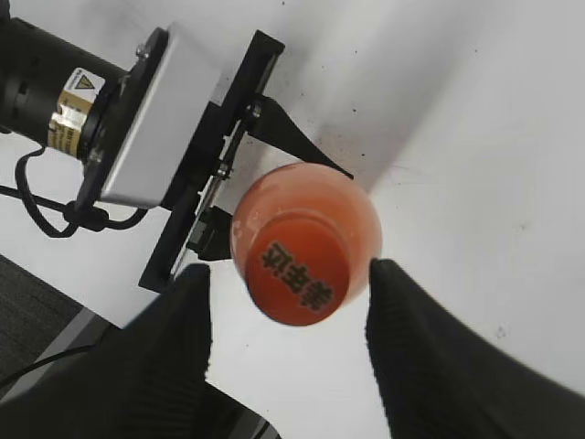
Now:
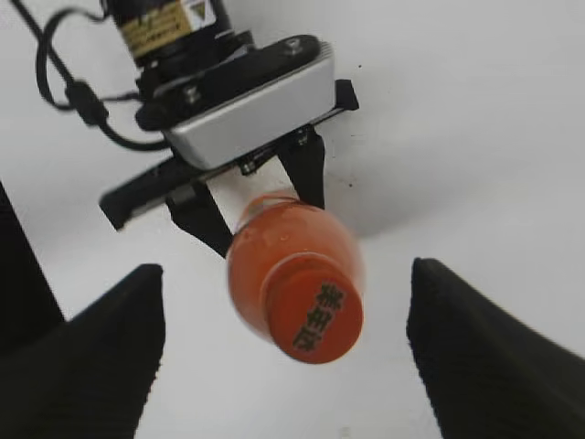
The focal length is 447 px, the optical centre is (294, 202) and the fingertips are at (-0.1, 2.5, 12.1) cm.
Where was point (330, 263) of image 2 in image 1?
[298, 212]
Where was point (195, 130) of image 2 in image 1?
[114, 183]
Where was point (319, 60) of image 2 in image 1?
[170, 42]
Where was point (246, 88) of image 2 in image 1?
[133, 116]
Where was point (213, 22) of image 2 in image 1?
[103, 82]
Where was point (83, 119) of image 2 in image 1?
[90, 229]
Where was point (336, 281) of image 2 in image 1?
[304, 226]
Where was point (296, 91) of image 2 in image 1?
[173, 82]
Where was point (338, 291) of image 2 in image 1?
[305, 236]
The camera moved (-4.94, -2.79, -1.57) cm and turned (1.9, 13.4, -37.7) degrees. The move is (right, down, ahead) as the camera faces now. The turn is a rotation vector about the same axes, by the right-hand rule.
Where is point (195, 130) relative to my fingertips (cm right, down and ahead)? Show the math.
Same point in image 1: (114, 183)
Lens distortion: small
Without the rotation = (114, 183) rotated by (-1.9, -13.4, 37.7) degrees = (40, 41)
Disparity in x = 40 − 195 = -155 px
Pixels from centre = 40 − 294 = -254 px
Depth = (focal length × move right − pixels from centre × move ahead) ÷ disparity = (447 × (-4.94) − (-254) × (-1.57)) ÷ (-155) = (-2208.18 − 398.78) ÷ (-155) = -2606.96 ÷ (-155) = 16.8 cm
Right of the camera = (x − centre x) × depth ÷ focal length = (195 − 294) × 16.8 ÷ 447 = -3.7 cm
Down from the camera = (y − centre y) × depth ÷ focal length = (130 − 202) × 16.8 ÷ 447 = -2.7 cm
From the fingertips = (right, down, depth) − fingertips = (-3.7, -2.7, 16.8) − (-0.1, 2.5, 12.1) = (-3.6, -5.2, 4.7) cm
Between the fingers? no
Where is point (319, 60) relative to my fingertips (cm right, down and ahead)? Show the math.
Same point in image 1: (170, 42)
Lens distortion: small
Without the rotation = (170, 42) rotated by (-1.9, -13.4, 37.7) degrees = (190, -30)
Disparity in x = 190 − 319 = -129 px
Pixels from centre = 190 − 294 = -104 px
Depth = (focal length × move right − pixels from centre × move ahead) ÷ disparity = (447 × (-4.94) − (-104) × (-1.57)) ÷ (-129) = (-2208.18 − 163.28) ÷ (-129) = -2371.46 ÷ (-129) = 18.4 cm
Right of the camera = (x − centre x) × depth ÷ focal length = (319 − 294) × 18.4 ÷ 447 = 1.0 cm
Down from the camera = (y − centre y) × depth ÷ focal length = (60 − 202) × 18.4 ÷ 447 = -5.8 cm
From the fingertips = (right, down, depth) − fingertips = (1.0, -5.8, 18.4) − (-0.1, 2.5, 12.1) = (1.1, -8.3, 6.3) cm
Between the fingers? no
